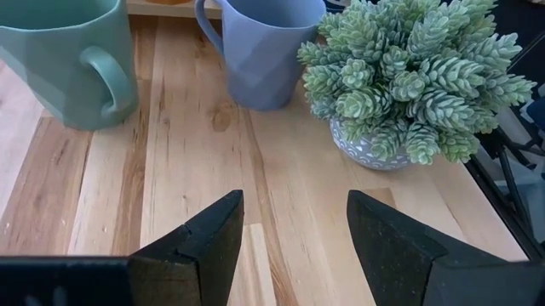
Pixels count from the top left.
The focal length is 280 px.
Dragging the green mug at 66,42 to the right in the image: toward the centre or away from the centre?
toward the centre
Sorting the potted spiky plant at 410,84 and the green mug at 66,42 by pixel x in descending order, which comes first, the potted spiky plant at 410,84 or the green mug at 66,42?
the potted spiky plant
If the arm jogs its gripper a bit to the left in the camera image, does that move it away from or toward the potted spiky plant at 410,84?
away from
